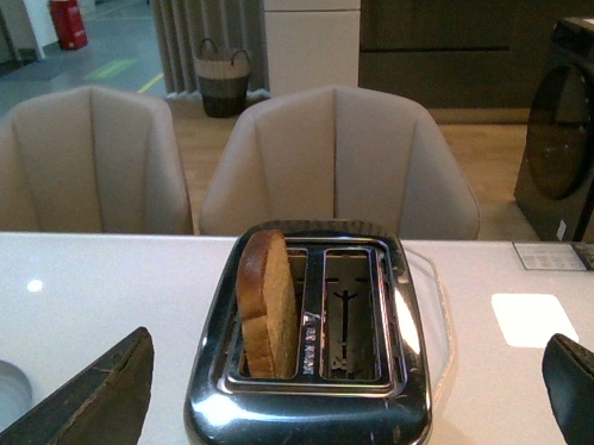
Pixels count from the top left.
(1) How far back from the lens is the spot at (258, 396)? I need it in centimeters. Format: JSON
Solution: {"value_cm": 28.1}
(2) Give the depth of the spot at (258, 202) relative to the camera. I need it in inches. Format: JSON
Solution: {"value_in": 35.4}
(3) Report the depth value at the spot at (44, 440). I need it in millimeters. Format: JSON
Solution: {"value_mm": 67}
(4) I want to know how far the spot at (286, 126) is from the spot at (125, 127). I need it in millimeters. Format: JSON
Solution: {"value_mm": 327}
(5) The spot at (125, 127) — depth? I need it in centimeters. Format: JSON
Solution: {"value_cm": 95.7}
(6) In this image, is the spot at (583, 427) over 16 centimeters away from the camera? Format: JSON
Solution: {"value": false}
